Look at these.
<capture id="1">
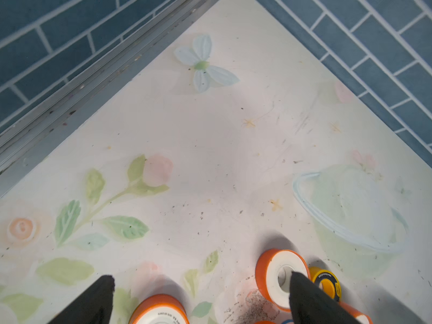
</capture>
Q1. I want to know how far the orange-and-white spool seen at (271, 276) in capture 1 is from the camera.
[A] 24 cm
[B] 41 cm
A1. A

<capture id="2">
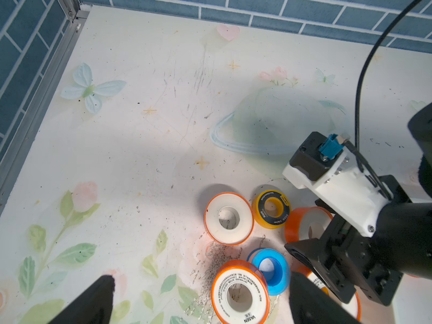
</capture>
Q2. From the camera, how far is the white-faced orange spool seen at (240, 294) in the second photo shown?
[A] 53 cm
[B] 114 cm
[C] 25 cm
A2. C

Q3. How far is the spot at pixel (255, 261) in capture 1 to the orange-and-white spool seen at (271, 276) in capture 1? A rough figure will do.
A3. 3 cm

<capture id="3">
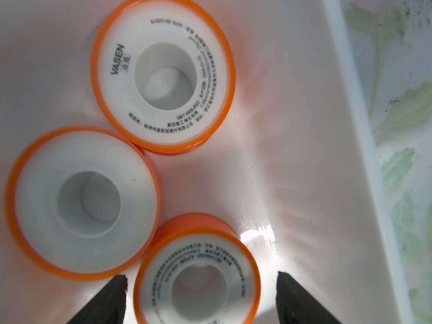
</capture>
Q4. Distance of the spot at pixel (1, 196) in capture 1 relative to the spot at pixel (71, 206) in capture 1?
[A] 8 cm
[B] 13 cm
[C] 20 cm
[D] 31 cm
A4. A

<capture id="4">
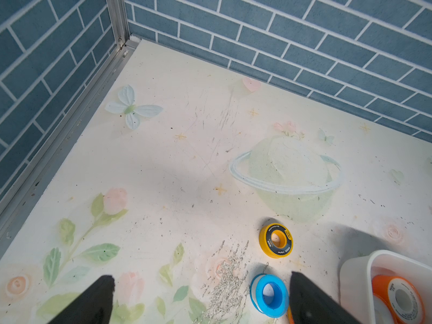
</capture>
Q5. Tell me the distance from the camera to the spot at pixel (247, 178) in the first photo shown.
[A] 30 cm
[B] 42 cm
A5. A

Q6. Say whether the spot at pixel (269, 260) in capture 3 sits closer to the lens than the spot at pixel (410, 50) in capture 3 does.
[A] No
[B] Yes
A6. B

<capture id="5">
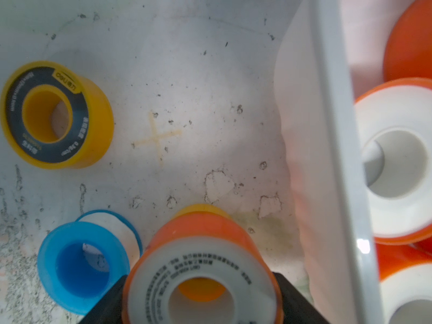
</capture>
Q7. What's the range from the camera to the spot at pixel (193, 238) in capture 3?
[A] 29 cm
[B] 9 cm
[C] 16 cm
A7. B

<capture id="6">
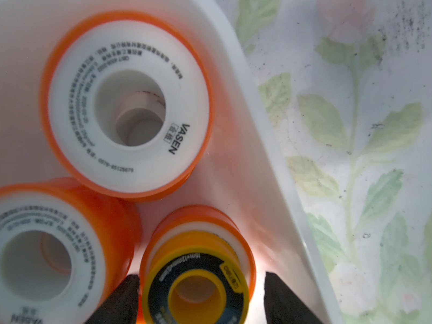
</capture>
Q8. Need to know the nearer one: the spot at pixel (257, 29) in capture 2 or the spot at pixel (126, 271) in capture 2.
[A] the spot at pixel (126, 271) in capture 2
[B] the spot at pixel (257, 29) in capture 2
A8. A

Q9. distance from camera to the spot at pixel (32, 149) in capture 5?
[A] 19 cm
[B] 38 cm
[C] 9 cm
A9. C

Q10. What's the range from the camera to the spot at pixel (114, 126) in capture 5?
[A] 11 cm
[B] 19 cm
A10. A

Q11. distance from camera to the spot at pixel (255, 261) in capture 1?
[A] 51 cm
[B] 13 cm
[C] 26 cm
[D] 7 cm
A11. C

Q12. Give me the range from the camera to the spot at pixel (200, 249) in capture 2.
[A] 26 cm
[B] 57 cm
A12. A

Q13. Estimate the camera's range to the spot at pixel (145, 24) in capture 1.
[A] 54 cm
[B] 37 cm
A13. B

